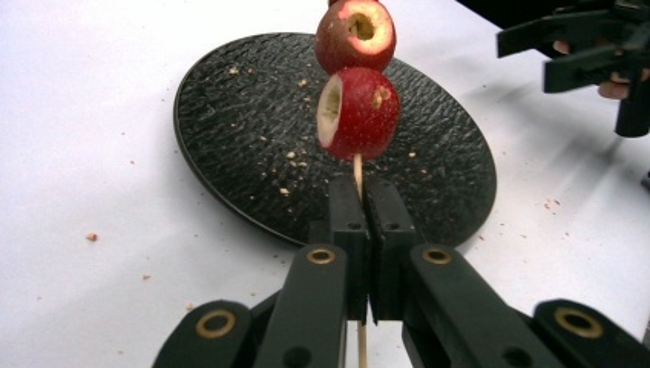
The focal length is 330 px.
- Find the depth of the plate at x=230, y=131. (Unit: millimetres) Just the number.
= 195
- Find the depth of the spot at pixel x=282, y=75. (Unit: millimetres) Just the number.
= 247
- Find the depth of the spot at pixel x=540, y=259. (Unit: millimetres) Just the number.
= 209
